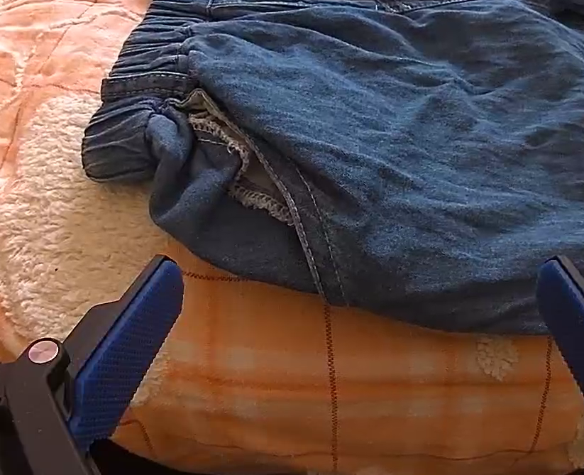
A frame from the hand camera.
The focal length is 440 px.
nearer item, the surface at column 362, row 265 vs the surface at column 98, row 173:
the surface at column 362, row 265
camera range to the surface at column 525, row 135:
161 millimetres
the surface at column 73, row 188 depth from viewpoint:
164 millimetres
